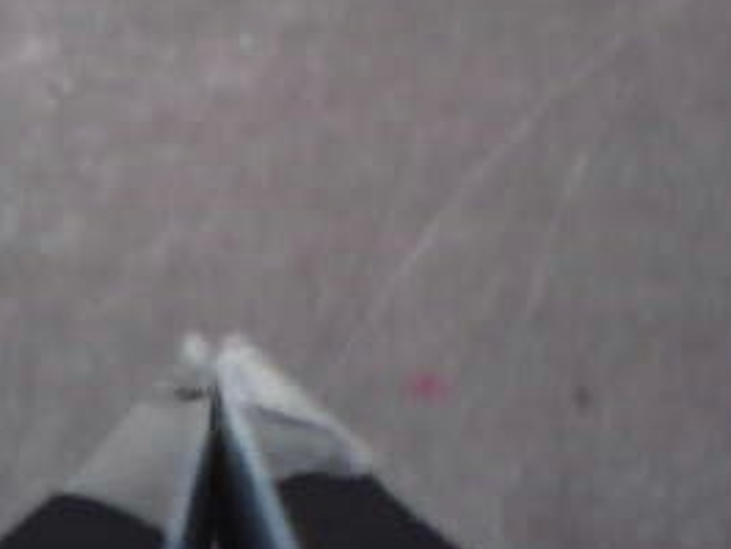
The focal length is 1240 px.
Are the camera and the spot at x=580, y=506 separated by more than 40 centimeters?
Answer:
Nope
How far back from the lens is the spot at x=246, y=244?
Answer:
It's 37.0 centimeters away.
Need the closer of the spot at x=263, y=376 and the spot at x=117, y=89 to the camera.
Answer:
Looks like the spot at x=263, y=376.
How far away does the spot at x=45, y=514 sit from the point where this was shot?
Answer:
Looks like 9.4 centimeters.
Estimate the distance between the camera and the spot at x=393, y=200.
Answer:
About 38.4 centimeters from the camera.
